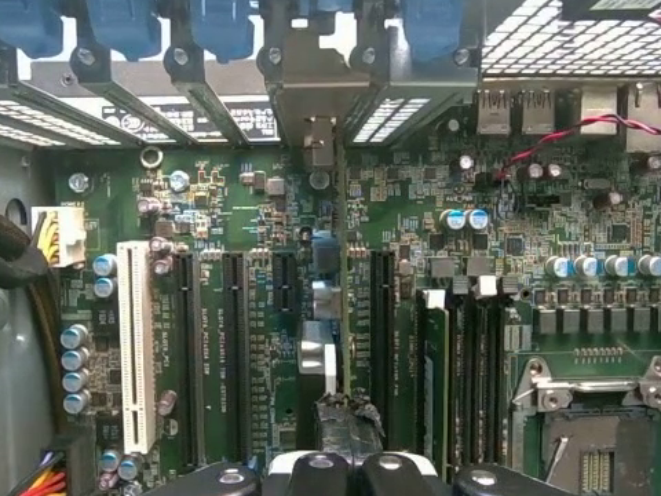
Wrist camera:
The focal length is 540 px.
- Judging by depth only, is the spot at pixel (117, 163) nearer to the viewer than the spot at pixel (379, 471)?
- No
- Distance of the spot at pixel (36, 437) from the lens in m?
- 0.216m
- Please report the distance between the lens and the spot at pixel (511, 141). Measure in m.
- 0.226m
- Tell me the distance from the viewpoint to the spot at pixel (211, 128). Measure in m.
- 0.221m
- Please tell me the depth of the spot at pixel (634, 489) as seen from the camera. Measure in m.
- 0.241m
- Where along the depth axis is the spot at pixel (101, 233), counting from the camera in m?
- 0.224m
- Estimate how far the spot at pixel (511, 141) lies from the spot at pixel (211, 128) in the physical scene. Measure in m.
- 0.124m
